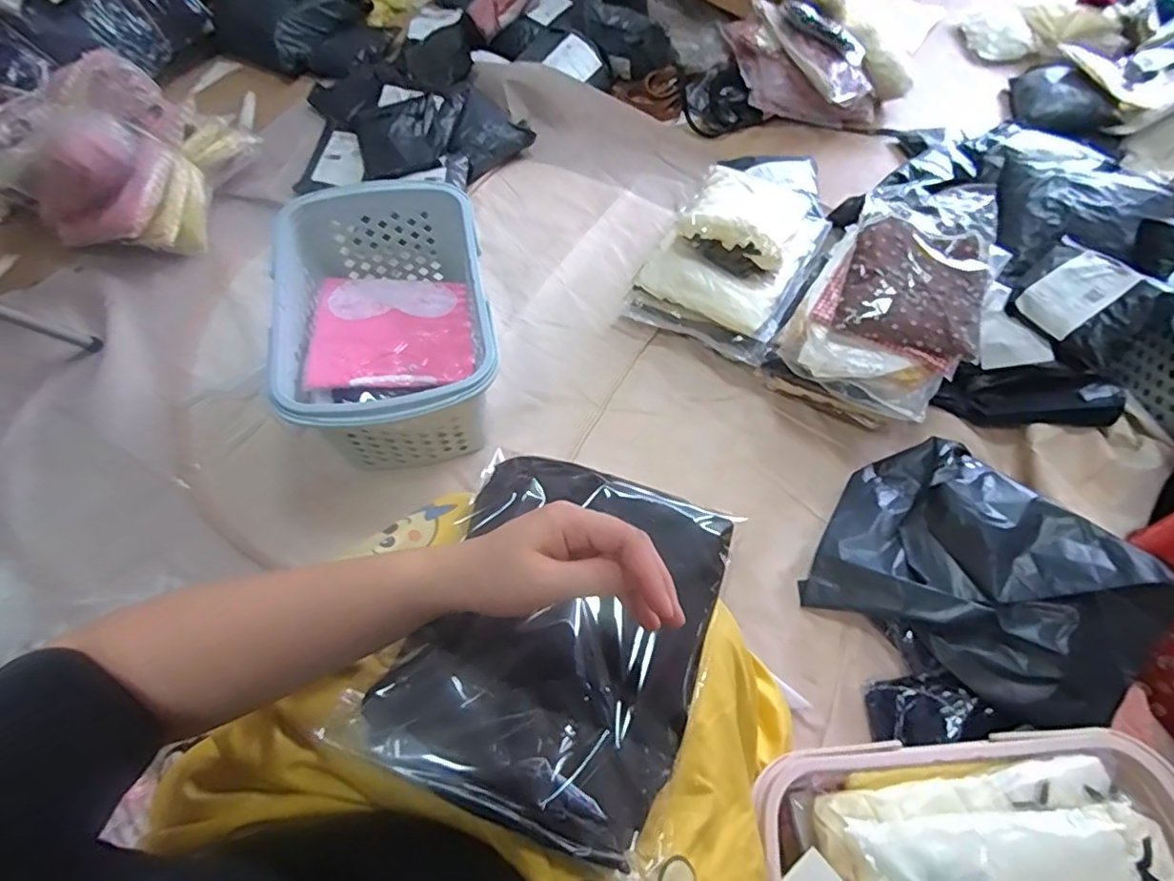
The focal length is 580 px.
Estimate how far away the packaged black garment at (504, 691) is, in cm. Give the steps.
Endpoints: (619, 476), (471, 815)
Actual span ≈ 26.5 cm
Span in the image = √((619 - 471)² + (815 - 476)²) = 370 px
Depth = focal length · actual span / span in the image = 580 · 26.5 / 370 = 41.5 cm
